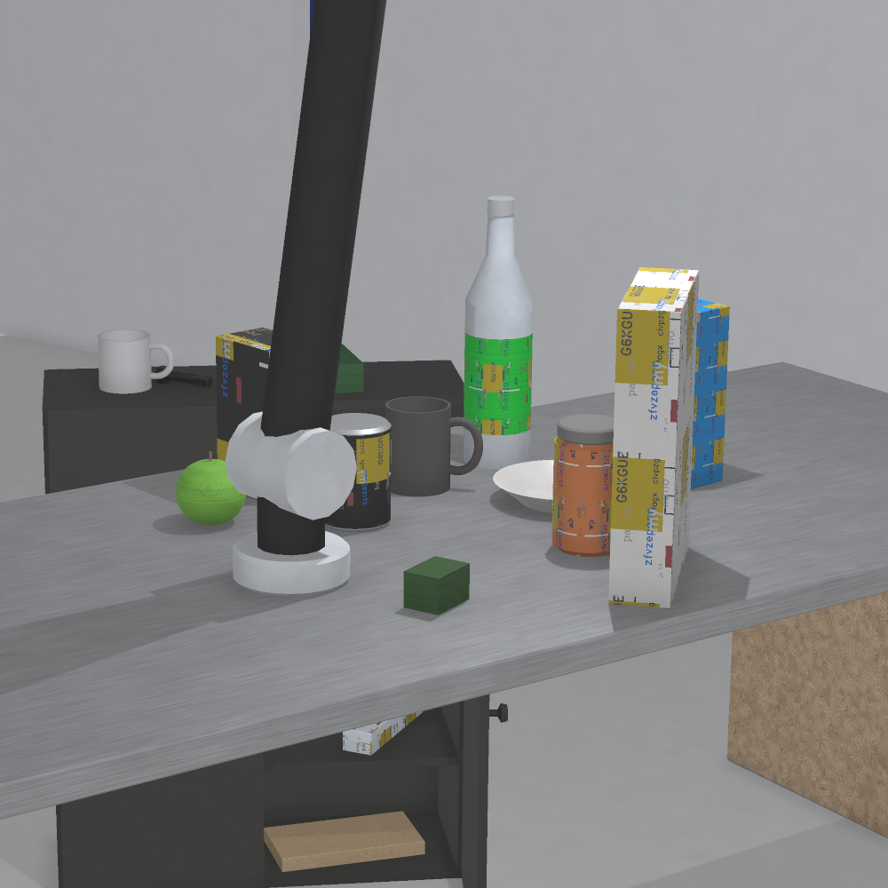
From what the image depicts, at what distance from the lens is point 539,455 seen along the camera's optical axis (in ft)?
9.514

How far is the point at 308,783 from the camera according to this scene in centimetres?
416.6

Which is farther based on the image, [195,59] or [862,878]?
[195,59]

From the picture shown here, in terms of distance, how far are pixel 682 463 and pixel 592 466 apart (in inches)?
4.35

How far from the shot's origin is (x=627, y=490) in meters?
2.379

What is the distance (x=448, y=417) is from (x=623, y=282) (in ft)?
11.199

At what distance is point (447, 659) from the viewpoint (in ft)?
7.441

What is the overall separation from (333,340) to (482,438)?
469mm

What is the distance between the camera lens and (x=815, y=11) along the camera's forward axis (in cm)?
564.2

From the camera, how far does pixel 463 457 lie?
9.428 feet

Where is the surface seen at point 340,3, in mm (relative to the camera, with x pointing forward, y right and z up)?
(2341, -95, 407)

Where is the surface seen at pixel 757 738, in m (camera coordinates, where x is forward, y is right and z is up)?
(4.383, 0.542, -0.509)

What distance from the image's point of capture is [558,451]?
2534mm

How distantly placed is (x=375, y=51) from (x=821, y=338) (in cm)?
357.1

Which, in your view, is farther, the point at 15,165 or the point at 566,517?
the point at 15,165

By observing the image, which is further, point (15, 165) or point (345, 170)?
point (15, 165)

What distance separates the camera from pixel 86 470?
3.718m

